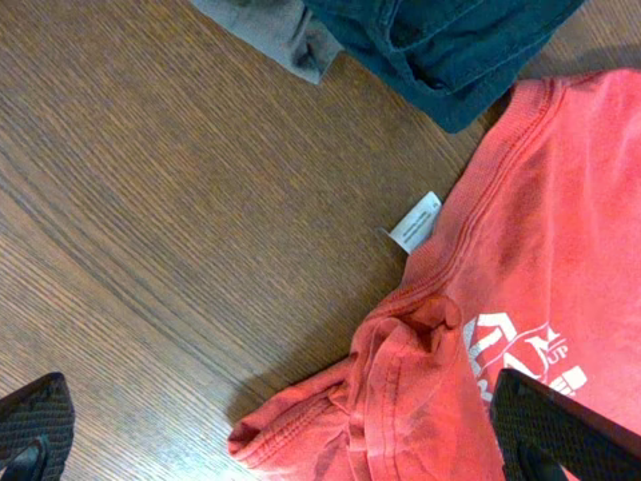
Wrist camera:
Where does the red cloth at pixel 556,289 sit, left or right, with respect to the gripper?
Right.
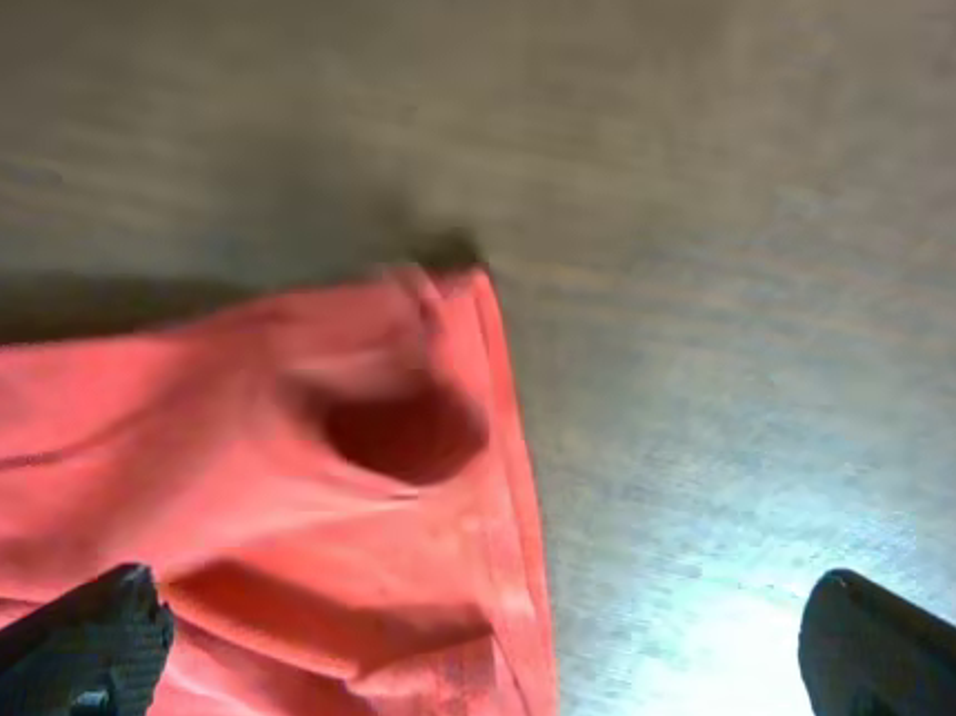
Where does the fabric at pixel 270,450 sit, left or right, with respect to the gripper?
Left.
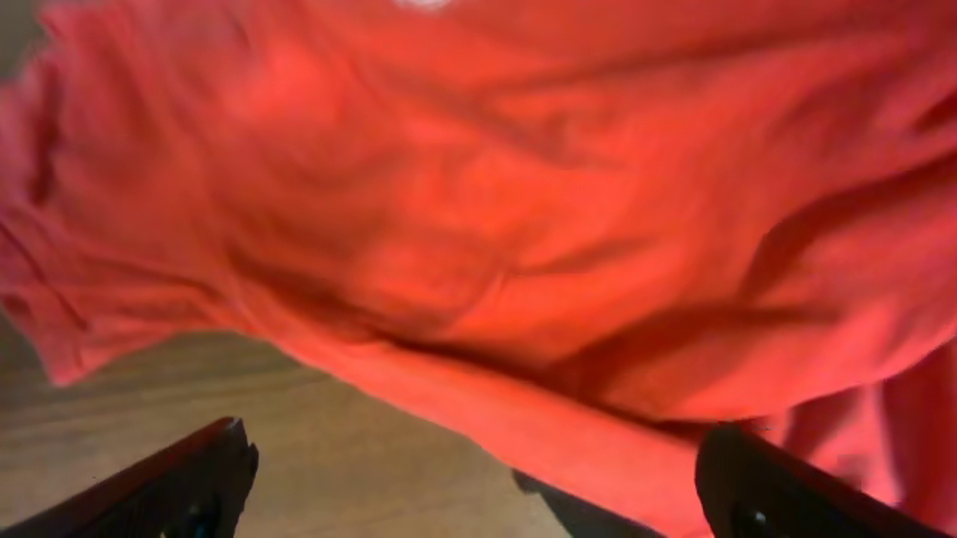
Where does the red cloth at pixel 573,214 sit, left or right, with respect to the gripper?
Right.
